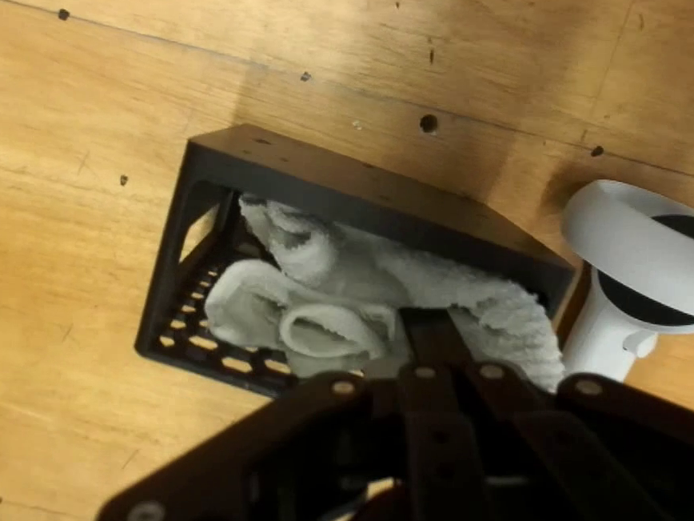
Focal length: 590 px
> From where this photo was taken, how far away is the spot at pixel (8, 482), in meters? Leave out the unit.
0.368
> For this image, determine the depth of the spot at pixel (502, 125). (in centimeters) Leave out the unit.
31.4
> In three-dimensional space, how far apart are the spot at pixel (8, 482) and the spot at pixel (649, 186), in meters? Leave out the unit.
0.426
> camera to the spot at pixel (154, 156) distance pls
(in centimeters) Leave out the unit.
31.5
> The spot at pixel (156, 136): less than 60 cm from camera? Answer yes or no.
yes
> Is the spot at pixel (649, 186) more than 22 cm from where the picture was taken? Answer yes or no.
yes
